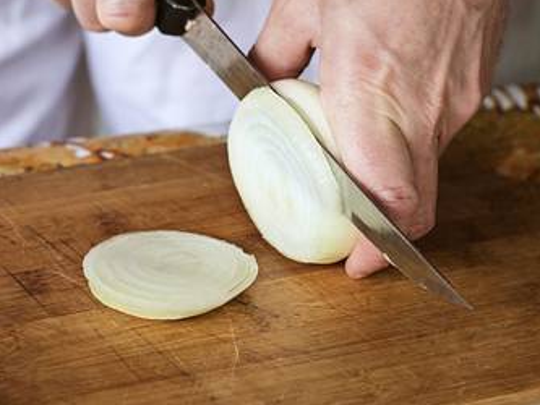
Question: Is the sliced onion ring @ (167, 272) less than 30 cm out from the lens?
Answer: no

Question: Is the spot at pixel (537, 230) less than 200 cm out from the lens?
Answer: yes

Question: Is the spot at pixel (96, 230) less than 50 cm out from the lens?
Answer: no

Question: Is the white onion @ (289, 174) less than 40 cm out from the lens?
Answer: no

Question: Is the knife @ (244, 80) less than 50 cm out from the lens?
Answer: no

